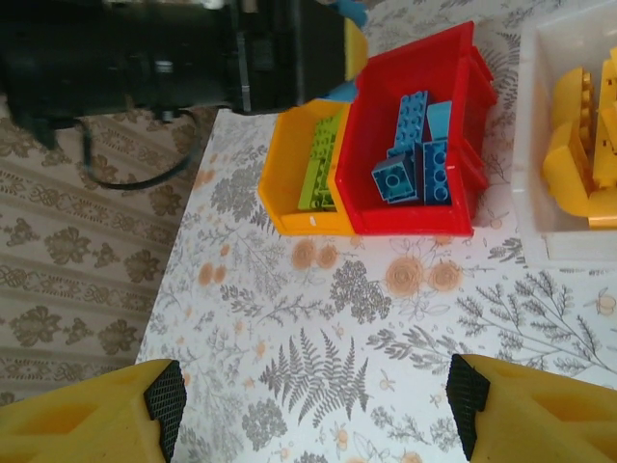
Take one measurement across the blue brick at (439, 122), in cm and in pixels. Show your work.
Actual size ≈ 3.2 cm
Edge pixels: (439, 103), (439, 139)
Apparent size = 139 − 103 = 36 px
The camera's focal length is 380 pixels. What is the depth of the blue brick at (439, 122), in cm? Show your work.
Depth = focal length × actual size / apparent size = 380 × 3.2 / 36 = 33.8 cm
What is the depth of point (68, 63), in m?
0.178
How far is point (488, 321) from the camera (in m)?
0.309
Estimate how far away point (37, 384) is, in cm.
62.8
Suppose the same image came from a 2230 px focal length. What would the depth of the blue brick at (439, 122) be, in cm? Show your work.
Depth = focal length × actual size / apparent size = 2230 × 3.2 / 36 = 198.2 cm
